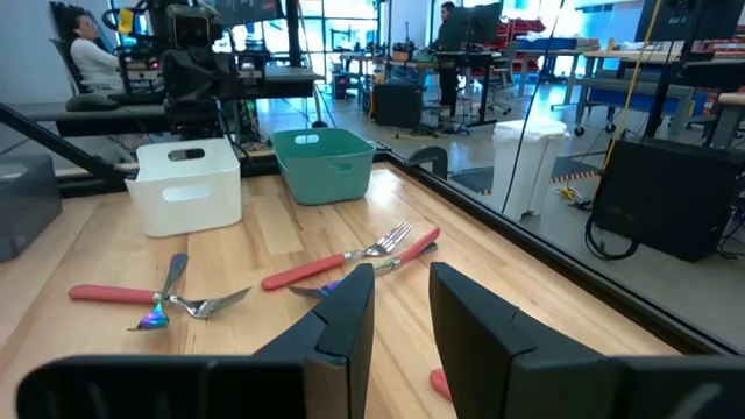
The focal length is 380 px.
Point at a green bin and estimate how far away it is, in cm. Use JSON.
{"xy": [330, 172], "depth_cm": 56.5}
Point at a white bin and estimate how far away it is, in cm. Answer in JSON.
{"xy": [184, 191], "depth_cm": 47.5}
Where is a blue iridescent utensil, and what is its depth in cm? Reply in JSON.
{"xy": [154, 321], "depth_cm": 32.0}
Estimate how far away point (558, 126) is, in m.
2.35
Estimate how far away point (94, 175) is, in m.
0.62
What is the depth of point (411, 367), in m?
0.30
